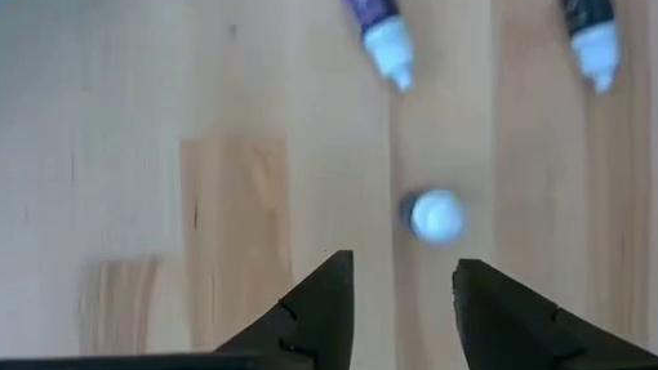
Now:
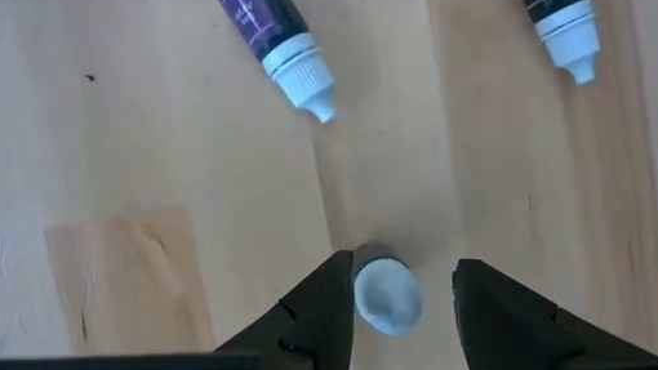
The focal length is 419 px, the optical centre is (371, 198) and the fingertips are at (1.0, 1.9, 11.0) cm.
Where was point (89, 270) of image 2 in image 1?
[207, 175]
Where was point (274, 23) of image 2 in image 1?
[379, 7]
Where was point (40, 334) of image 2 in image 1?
[162, 220]
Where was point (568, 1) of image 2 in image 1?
[598, 19]
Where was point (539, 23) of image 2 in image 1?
[574, 37]
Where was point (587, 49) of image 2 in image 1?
[608, 62]
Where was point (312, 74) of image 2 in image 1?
[399, 49]
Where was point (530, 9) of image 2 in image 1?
[569, 24]
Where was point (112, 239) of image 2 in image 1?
[228, 153]
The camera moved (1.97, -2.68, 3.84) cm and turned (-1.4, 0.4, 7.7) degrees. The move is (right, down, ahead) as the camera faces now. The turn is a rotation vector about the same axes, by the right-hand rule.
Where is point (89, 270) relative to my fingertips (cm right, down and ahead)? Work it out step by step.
Same point in image 1: (207, 175)
Lens distortion: small
Corrected for the turn = (207, 175) rotated by (1.4, -0.4, -7.7) degrees = (201, 187)
Parallax in x = 201 - 89 = 112 px
Pixels from centre = 201 - 371 = -170 px
Depth = (focal length * move right - pixels from centre * move ahead) / parallax = (419 * 1.97 - (-170) * 3.84) / 112 = (825.43 - (-652.8)) / 112 = 1478.23 / 112 = 13.2 cm
Right of the camera = (x - centre x) * depth / focal length = (89 - 371) * 13.2 / 419 = -8.9 cm
Down from the camera = (y - centre y) * depth / focal length = (270 - 198) * 13.2 / 419 = 2.3 cm
Offset = (right, down, depth) - fingertips = (-8.9, 2.3, 13.2) - (1.0, 1.9, 11.0) = (-9.9, 0.4, 2.2) cm
Is that point where the fingertips would close? no
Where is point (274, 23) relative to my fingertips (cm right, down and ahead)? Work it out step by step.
Same point in image 1: (379, 7)
Lens distortion: small
Corrected for the turn = (379, 7) rotated by (1.4, -0.4, -7.7) degrees = (350, -5)
Parallax in x = 350 - 274 = 76 px
Pixels from centre = 350 - 371 = -21 px
Depth = (focal length * move right - pixels from centre * move ahead) / parallax = (419 * 1.97 - (-21) * 3.84) / 76 = (825.43 - (-80.64)) / 76 = 906.07 / 76 = 11.9 cm
Right of the camera = (x - centre x) * depth / focal length = (274 - 371) * 11.9 / 419 = -2.8 cm
Down from the camera = (y - centre y) * depth / focal length = (23 - 198) * 11.9 / 419 = -5.0 cm
Offset = (right, down, depth) - fingertips = (-2.8, -5.0, 11.9) - (1.0, 1.9, 11.0) = (-3.8, -6.9, 0.9) cm
Is that point where the fingertips would close? no
